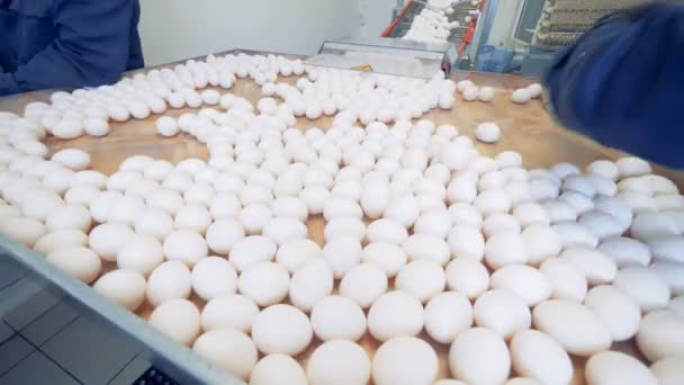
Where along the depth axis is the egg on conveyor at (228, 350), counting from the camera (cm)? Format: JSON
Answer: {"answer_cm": 29.8}
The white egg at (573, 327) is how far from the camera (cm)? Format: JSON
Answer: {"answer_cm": 32.3}
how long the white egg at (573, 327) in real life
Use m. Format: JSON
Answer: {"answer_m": 0.064}
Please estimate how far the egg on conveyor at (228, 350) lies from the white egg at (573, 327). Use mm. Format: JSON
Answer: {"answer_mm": 253}
